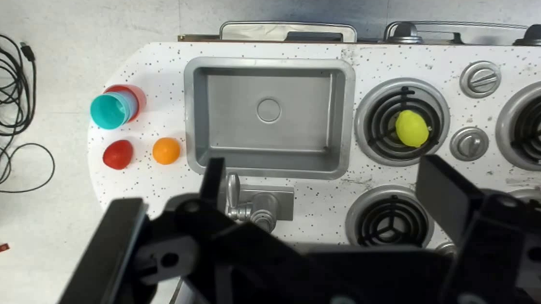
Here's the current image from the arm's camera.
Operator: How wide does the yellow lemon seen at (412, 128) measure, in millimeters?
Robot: 46 mm.
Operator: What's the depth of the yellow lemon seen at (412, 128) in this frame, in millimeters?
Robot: 487 mm.
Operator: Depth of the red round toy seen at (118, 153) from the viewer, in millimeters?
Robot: 542 mm.
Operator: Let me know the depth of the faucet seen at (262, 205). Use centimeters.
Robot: 52.1 cm.
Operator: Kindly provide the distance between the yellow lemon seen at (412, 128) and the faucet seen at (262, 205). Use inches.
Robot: 9.3 in.
